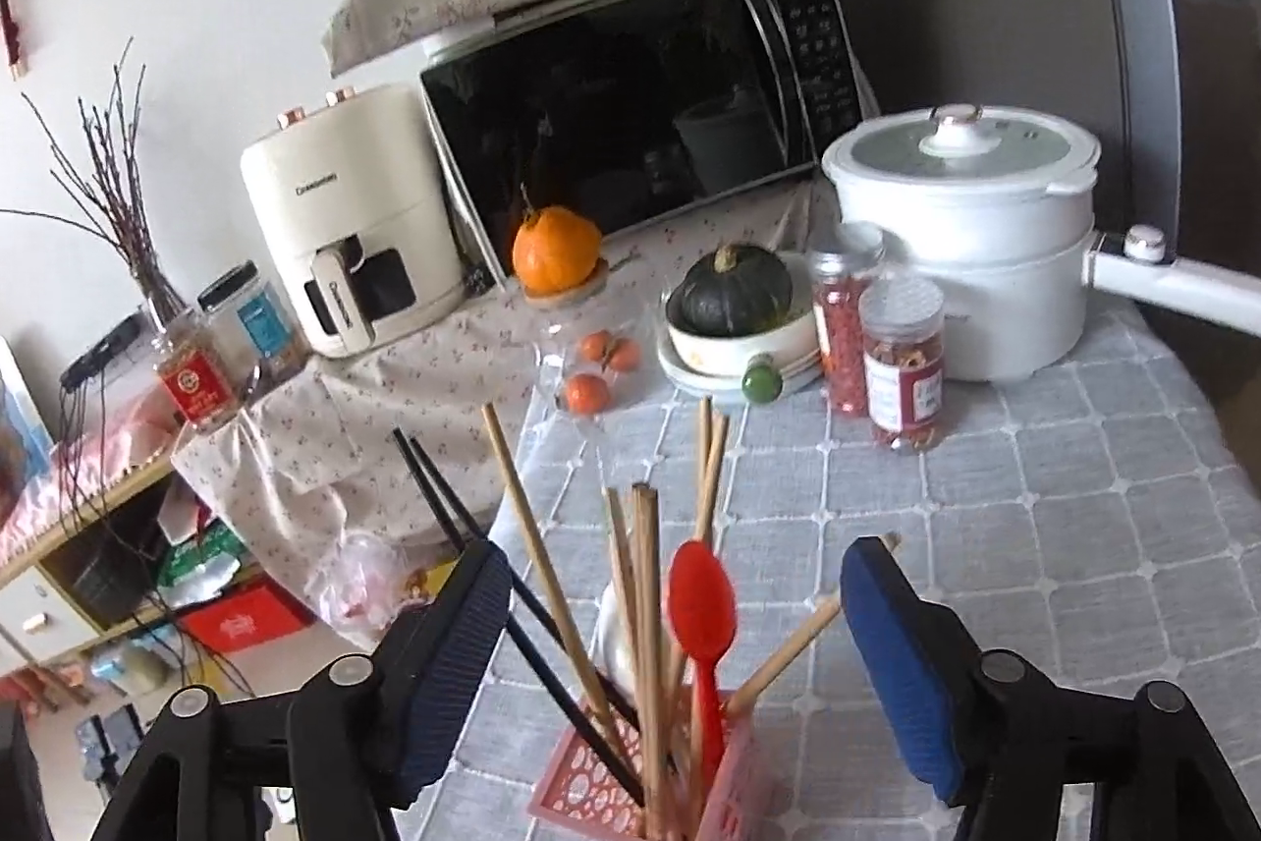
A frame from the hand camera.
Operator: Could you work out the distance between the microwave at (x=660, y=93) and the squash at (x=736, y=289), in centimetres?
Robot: Roughly 23.2 centimetres.
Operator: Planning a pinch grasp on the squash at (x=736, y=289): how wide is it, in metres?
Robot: Roughly 0.101 metres.
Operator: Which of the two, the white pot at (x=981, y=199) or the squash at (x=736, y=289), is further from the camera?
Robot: The squash.
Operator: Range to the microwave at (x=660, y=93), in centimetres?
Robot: Roughly 55.3 centimetres.
